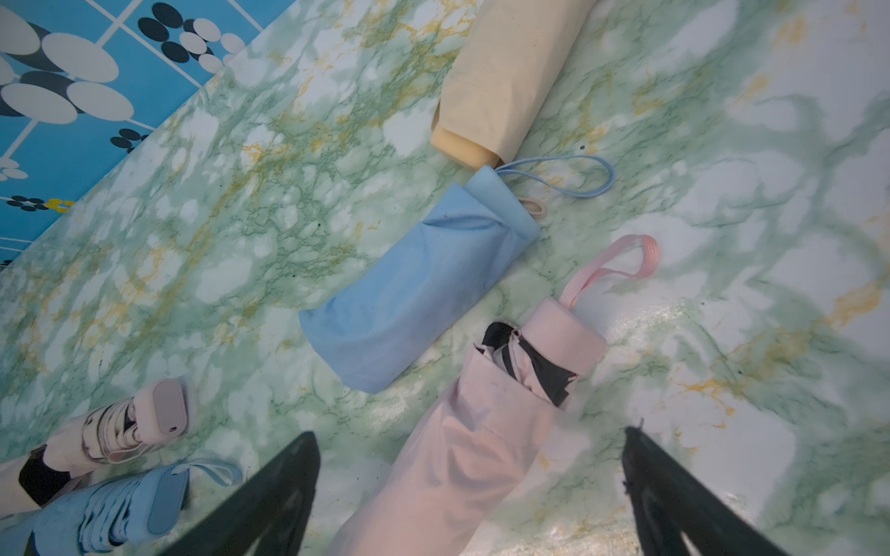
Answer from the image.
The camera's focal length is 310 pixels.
### What's the approach-axis offset to the blue sleeve from the fingertips?
98 mm from the fingertips.

### Which side would I find the blue sleeve on relative to my fingers, left or right?
For the blue sleeve, it's left.

